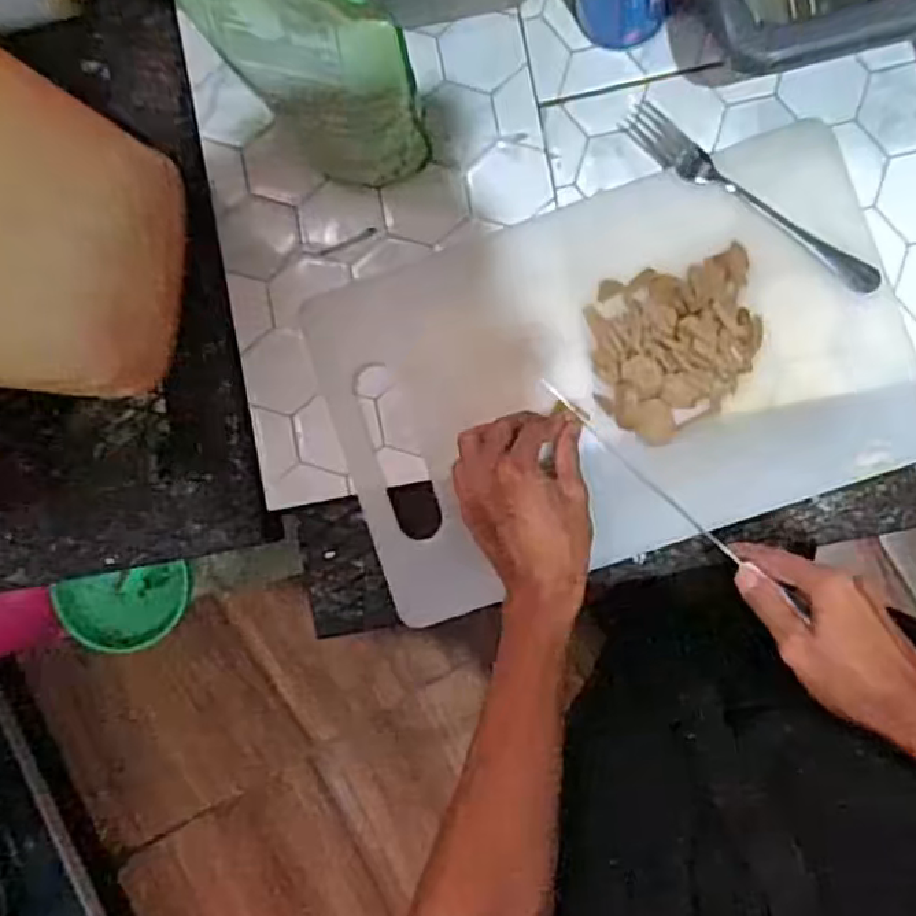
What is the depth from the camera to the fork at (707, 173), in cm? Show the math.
Edges: (629, 115), (872, 293)
Real span parallel to the image plane ≈ 21.1 cm
Span in the image = sqrt((872 - 629)^2 + (293 - 115)^2) = 301 px
Focal length ≈ 870 px
Depth = focal length * real span / span in the image = 870 * 21.1 / 301 = 61.0 cm
